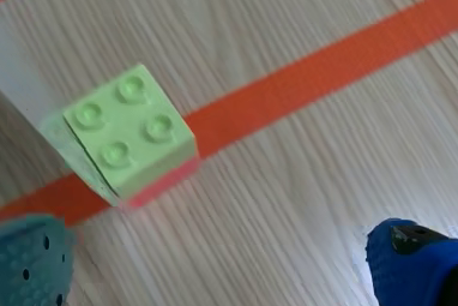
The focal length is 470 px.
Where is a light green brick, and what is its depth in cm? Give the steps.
Pixel: (127, 130)
Opposite edges: (102, 85), (160, 176)
Span in pixels = sqrt((160 - 102)^2 + (176 - 85)^2) = 108 px
Real span ≈ 3.5 cm
Depth = focal length * real span / span in pixels = 470 * 3.5 / 108 = 15.2 cm
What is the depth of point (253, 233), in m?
0.191
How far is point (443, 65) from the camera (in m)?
0.209
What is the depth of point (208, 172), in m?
0.193
